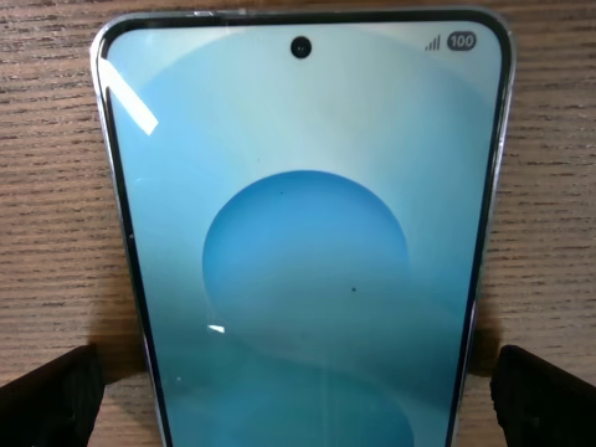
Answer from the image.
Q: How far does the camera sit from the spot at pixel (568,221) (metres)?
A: 0.087 m
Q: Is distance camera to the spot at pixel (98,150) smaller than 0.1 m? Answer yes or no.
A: yes
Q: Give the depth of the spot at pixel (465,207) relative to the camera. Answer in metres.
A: 0.082 m
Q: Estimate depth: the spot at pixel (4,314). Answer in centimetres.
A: 9.4 cm
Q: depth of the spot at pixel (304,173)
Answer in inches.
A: 3.1 in
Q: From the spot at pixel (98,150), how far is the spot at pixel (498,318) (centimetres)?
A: 9.6 cm
